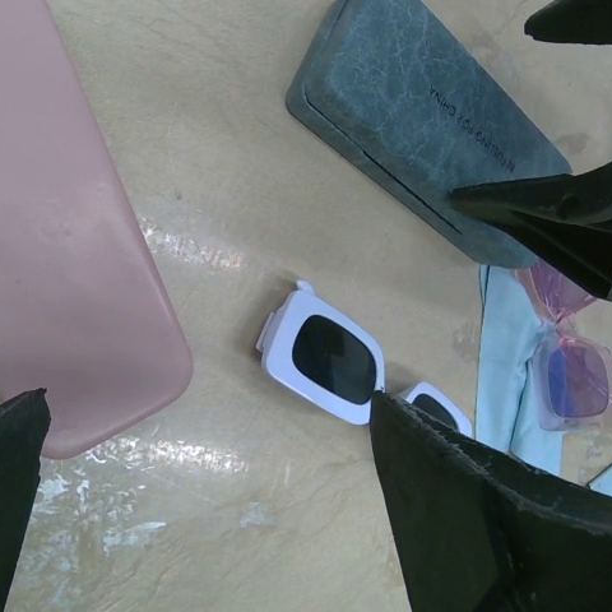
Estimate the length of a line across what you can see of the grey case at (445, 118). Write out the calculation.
True size ≈ 7.2 cm
Edges: (388, 190), (484, 70)
Size in the image = √((484 - 388)² + (190 - 70)²) = 154 px
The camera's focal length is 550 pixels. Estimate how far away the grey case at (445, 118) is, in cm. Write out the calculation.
Distance = focal length · true size / size in the image = 550 · 7.2 / 154 = 25.7 cm
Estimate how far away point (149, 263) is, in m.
0.206
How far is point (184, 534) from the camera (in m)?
0.253
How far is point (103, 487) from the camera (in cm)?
23.5
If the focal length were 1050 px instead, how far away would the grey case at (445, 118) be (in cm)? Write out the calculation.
Distance = focal length · true size / size in the image = 1050 · 7.2 / 154 = 49.1 cm
